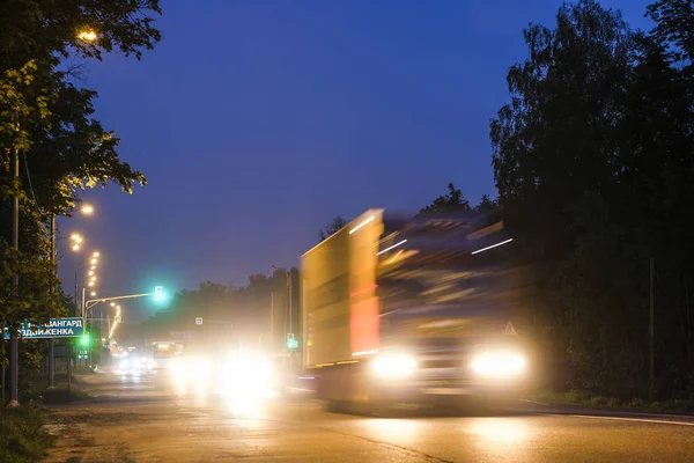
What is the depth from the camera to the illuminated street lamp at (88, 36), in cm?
1462.1
